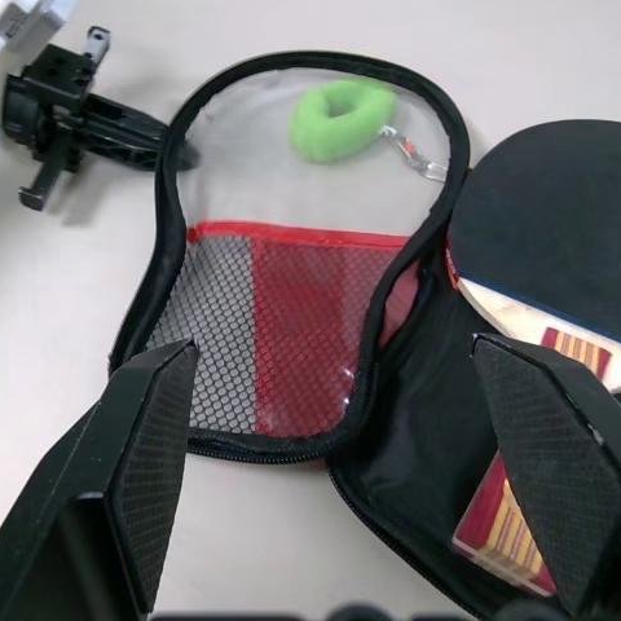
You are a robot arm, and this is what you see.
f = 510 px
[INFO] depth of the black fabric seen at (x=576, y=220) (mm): 251
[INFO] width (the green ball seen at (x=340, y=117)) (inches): 2.7
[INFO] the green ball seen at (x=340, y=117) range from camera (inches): 12.6
